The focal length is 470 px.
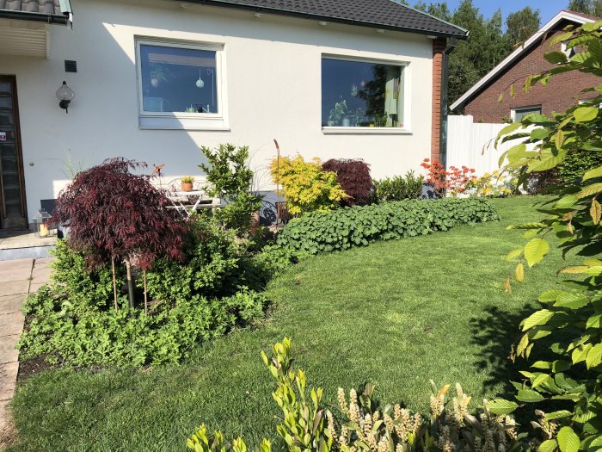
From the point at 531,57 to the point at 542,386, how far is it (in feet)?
77.6

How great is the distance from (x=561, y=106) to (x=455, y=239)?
51.9ft

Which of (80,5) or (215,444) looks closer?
(215,444)

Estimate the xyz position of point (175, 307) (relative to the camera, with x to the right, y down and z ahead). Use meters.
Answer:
(-1.21, 0.78, 4.47)

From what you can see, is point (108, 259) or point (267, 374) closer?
point (267, 374)

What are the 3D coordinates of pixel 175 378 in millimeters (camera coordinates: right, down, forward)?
(-924, 1124, 3438)

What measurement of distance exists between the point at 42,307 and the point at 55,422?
6.71 ft

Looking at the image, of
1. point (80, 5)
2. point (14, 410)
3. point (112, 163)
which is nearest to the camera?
point (14, 410)

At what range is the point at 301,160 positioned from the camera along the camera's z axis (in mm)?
8148

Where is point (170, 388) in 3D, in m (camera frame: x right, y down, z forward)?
(-0.92, 1.15, 3.29)

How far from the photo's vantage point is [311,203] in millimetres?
8133

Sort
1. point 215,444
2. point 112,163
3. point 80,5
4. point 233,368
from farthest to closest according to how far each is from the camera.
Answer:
point 80,5, point 112,163, point 233,368, point 215,444

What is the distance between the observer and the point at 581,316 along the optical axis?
1.57m

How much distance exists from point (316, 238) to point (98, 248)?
348 centimetres

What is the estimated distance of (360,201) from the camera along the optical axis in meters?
9.85

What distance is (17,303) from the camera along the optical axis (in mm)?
4895

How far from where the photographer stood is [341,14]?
9.87m

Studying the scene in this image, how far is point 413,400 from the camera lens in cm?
305

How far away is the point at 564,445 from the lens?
4.59 feet

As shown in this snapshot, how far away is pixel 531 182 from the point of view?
14312 mm

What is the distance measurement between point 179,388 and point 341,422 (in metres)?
1.22

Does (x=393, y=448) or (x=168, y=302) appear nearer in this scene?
(x=393, y=448)

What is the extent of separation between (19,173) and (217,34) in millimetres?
4292
